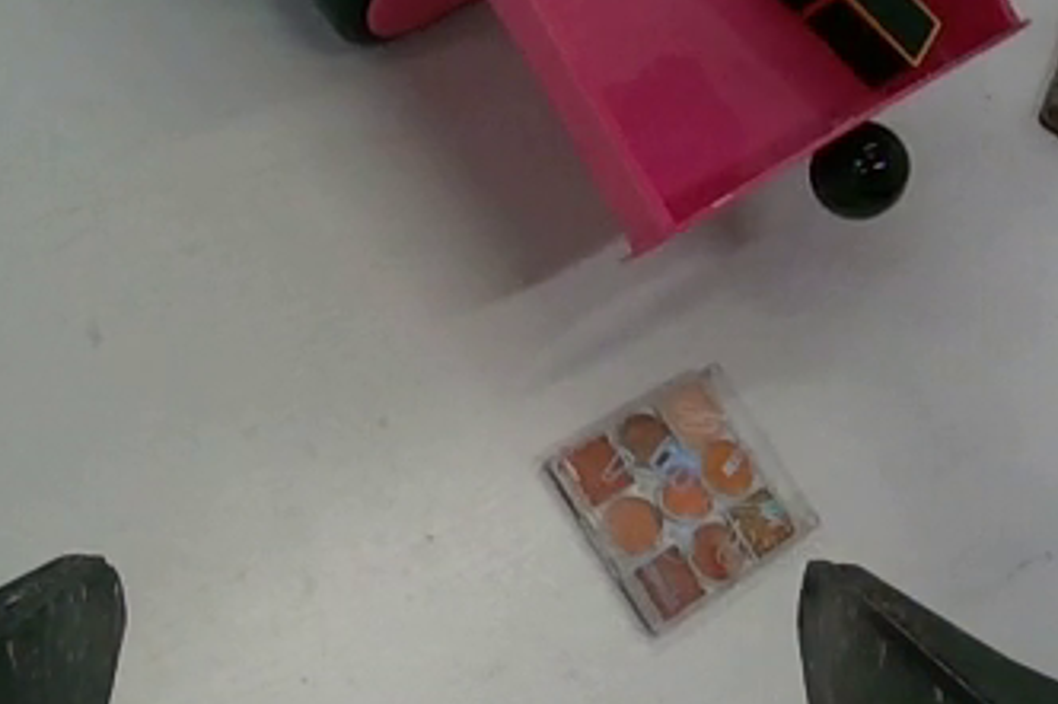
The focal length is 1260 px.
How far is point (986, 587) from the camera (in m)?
0.44
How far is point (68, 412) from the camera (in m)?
0.36
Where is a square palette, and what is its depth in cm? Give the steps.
Pixel: (683, 498)
Opposite edges: (623, 408), (738, 585)
Size in pixels = sqrt((738 - 623)^2 + (585 - 408)^2) = 211 px
Physical size: about 6.8 cm
Distance from the camera = focal length * physical size / size in pixels = 1260 * 6.8 / 211 = 40.6 cm
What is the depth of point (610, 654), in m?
0.39
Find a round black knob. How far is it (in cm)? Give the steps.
Pixel: (858, 173)
Opposite edges: (820, 202), (903, 147)
Size in pixels = sqrt((903 - 820)^2 + (202 - 147)^2) = 100 px
Physical size: about 2.9 cm
Distance from the camera = focal length * physical size / size in pixels = 1260 * 2.9 / 100 = 36.5 cm
